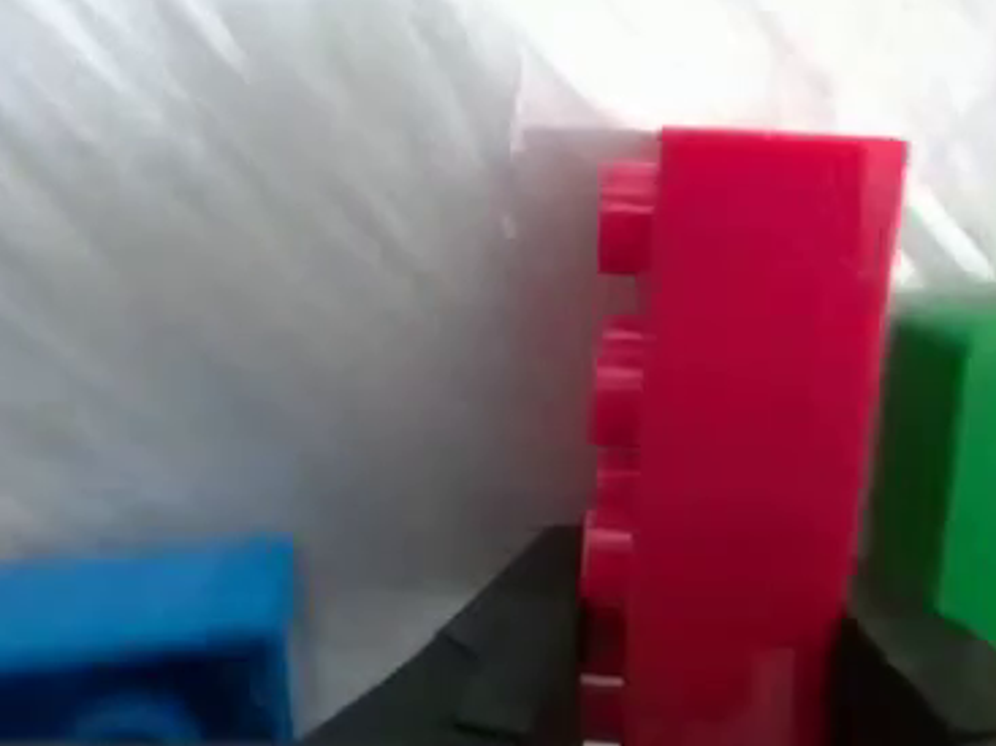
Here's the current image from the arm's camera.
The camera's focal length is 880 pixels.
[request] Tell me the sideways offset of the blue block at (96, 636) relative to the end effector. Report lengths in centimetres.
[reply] left: 5.6 centimetres
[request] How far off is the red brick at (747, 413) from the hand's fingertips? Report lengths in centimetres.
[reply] 3.8 centimetres
